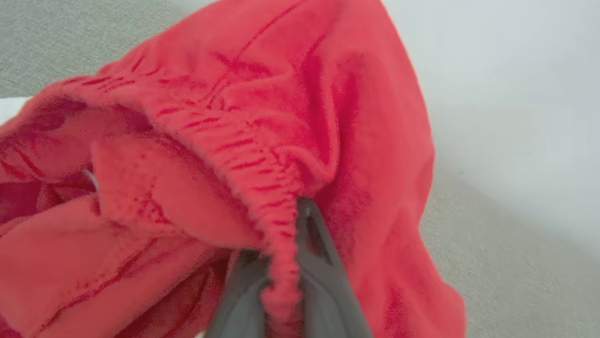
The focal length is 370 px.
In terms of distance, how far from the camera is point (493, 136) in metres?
0.529

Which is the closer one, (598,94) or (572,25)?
(572,25)

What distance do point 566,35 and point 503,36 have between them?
6.5cm

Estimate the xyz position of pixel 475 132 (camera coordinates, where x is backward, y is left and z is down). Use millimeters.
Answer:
(-528, -245, -50)

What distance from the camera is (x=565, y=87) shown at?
46.2 cm

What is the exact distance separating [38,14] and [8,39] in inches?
1.61

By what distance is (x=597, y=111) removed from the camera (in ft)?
1.571

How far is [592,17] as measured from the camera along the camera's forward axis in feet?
1.310

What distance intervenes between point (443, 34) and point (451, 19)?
0.018 m

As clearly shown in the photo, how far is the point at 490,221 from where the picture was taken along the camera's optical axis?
42.9 cm

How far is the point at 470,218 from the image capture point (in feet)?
1.343

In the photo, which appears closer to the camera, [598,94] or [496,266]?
[496,266]

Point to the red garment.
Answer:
(251,101)

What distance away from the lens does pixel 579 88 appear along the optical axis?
1.508 feet

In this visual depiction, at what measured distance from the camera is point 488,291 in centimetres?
34.5

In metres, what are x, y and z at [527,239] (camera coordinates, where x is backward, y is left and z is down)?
(-0.452, -0.279, 0.087)

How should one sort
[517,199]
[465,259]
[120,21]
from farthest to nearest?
[517,199] > [465,259] > [120,21]

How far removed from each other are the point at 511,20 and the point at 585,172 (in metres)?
0.294
